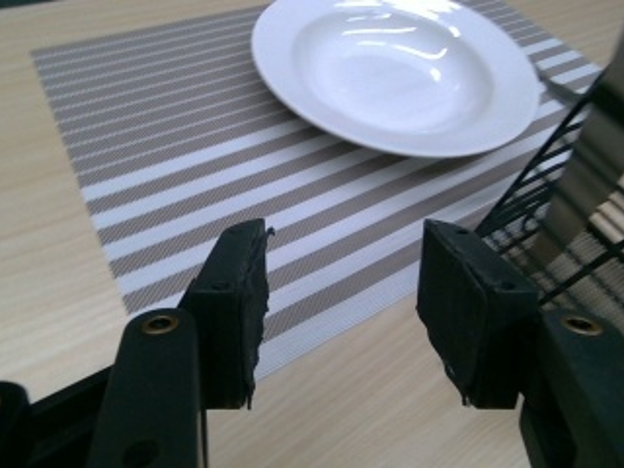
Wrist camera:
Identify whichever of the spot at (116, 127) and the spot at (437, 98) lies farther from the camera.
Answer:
the spot at (437, 98)
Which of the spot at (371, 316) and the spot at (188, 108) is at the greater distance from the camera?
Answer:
the spot at (188, 108)
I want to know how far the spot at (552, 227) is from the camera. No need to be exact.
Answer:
193 mm
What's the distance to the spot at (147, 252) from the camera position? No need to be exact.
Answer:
232 mm
